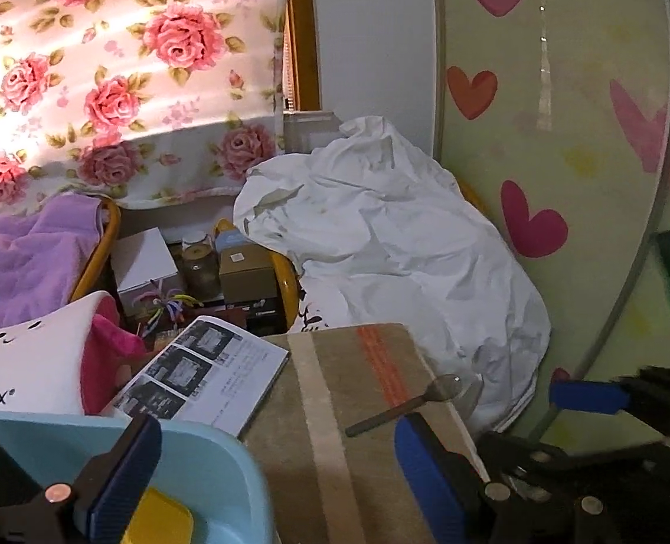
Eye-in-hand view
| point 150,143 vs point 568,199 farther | point 150,143 |
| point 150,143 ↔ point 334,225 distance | 58.6 cm |
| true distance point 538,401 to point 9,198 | 163.2 cm |
